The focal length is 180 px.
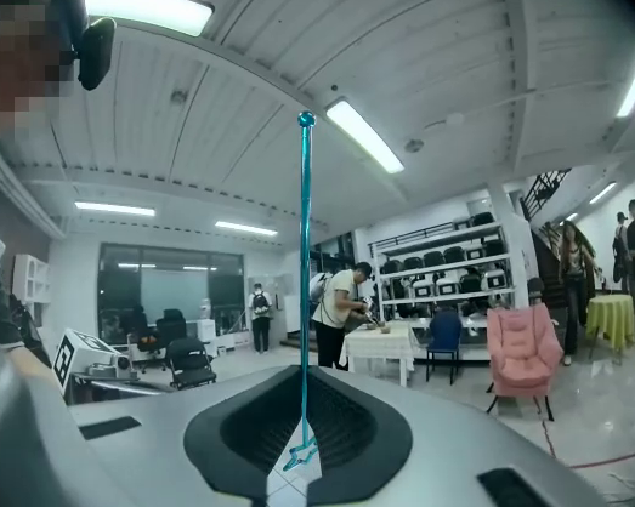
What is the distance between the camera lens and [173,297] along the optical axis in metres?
3.509

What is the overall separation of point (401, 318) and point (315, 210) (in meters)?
2.609

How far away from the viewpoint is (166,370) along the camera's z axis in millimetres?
2284

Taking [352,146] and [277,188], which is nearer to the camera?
[352,146]

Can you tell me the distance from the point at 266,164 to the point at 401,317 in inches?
129.11

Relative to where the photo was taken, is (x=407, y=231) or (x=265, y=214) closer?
(x=265, y=214)

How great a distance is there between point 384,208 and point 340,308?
251.8 cm

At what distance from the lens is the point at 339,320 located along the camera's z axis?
1.979 metres

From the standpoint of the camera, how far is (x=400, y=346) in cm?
143.2

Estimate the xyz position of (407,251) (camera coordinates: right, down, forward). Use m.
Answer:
(1.523, -0.053, 2.972)

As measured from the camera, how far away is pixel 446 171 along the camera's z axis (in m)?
2.499

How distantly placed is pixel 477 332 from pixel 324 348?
280.3 cm

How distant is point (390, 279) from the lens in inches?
122.63

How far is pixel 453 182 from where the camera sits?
108.67 inches

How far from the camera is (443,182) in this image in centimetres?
278.8

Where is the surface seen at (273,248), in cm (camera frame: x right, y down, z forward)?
(-134.5, -18.1, 558.6)

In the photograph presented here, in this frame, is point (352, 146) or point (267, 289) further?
point (267, 289)

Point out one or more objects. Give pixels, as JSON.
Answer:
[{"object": "stick", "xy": [304, 280]}, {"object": "star", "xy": [301, 455]}]
